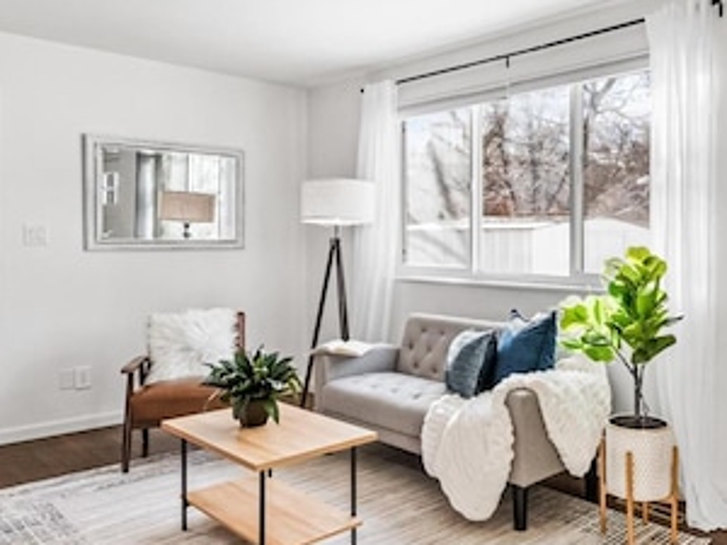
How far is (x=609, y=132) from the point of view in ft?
11.8

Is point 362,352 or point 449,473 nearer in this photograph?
point 449,473

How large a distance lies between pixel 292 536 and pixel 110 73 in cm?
357

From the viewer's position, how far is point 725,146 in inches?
117

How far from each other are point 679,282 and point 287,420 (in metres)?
1.90

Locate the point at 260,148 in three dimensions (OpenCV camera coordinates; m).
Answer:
(-0.76, -0.99, 5.74)

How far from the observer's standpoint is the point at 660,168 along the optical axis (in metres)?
3.13

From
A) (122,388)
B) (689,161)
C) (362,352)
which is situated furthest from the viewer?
(122,388)

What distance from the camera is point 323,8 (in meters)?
3.83

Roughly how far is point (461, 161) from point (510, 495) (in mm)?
2184

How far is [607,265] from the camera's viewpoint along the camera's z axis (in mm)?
2918

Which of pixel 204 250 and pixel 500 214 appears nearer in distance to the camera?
pixel 500 214

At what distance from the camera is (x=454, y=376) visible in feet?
12.0

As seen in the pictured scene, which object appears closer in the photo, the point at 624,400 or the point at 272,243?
the point at 624,400

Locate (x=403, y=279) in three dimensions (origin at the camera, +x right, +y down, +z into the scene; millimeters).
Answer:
(314, 45, 4933)

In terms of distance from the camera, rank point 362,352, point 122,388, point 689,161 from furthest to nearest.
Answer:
point 122,388
point 362,352
point 689,161

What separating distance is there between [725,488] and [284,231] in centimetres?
391

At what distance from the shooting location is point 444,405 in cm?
332

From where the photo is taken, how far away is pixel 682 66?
3023mm

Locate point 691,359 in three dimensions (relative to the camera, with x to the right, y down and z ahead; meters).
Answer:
(1.52, 0.41, 3.02)

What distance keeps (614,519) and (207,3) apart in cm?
331

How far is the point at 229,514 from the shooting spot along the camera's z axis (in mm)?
3086

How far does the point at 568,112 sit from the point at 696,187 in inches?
40.2
